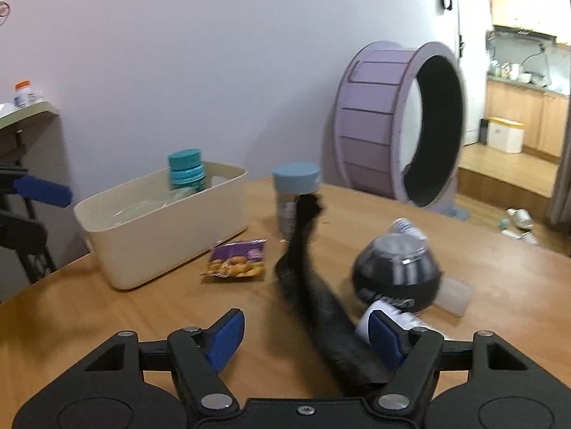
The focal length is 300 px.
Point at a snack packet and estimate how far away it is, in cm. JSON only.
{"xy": [240, 258], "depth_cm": 28.4}
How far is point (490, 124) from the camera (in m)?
2.491
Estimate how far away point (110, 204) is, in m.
0.329
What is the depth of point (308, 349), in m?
0.207
